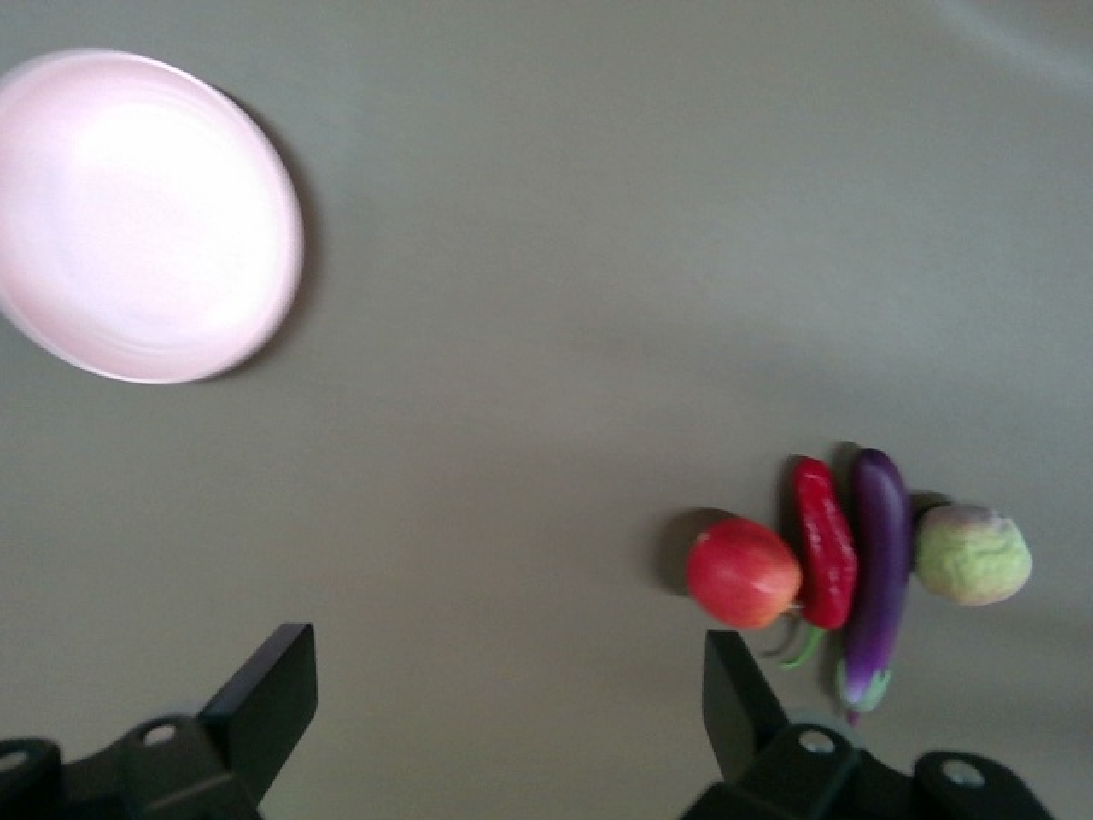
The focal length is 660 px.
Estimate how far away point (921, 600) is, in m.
0.546
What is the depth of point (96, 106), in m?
0.399
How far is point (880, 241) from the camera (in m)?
0.471
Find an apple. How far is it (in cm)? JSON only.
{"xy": [745, 573], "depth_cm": 45.5}
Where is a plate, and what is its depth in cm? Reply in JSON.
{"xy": [154, 234], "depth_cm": 42.3}
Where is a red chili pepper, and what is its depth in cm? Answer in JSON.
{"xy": [825, 530], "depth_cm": 47.9}
